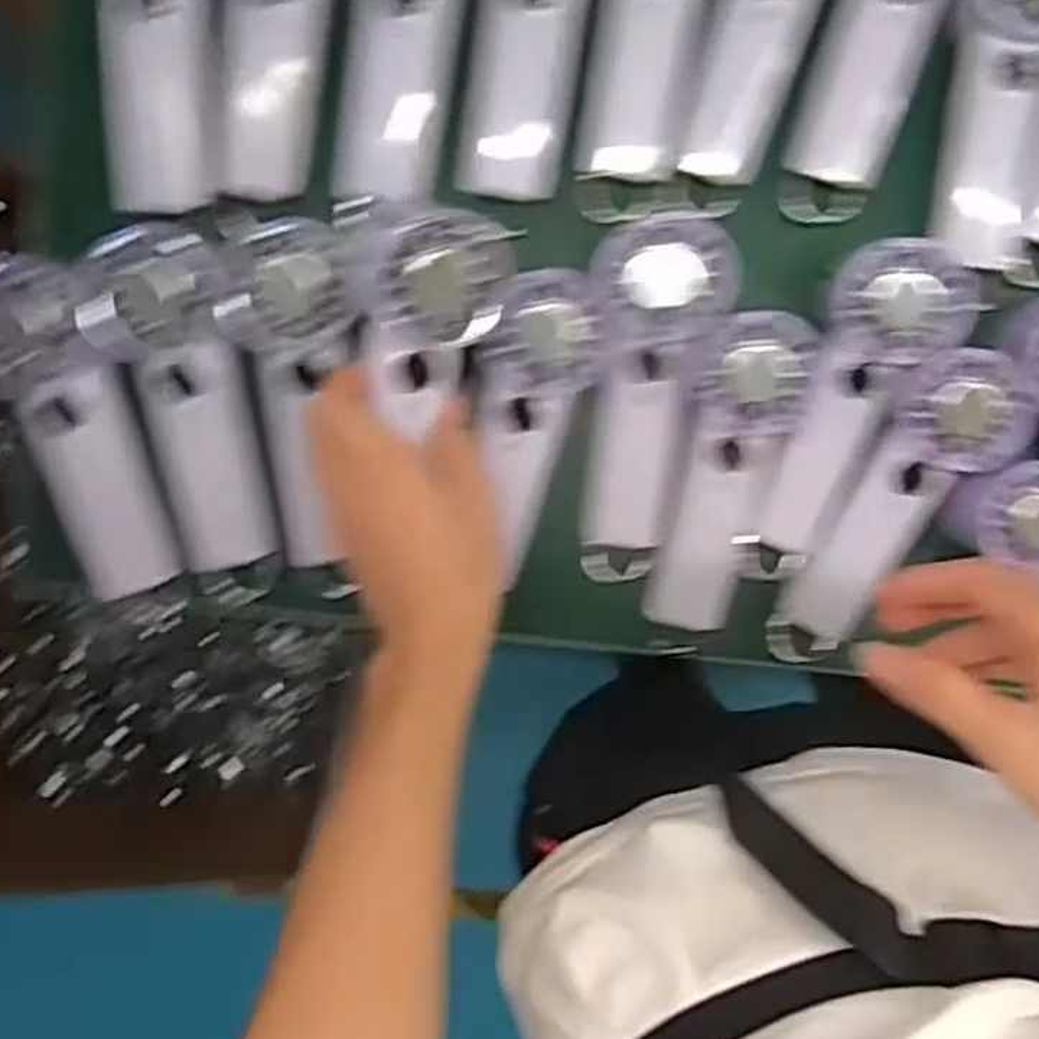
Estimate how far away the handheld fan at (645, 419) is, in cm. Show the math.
Opposite edges: (657, 214), (640, 576)
True span ~ 19.2 cm
Apparent span = sqrt((657 - 640)**2 + (576 - 214)**2) = 362 px
Focal length ~ 1060 px
Distance from the camera = focal length * true span / apparent span = 1060 * 19.2 / 362 = 56.2 cm
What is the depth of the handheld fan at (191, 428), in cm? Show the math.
Opposite edges: (136, 224), (211, 580)
True span ~ 19.1 cm
Apparent span = sqrt((211 - 136)**2 + (580 - 224)**2) = 364 px
Distance from the camera = focal length * true span / apparent span = 1060 * 19.1 / 364 = 55.6 cm
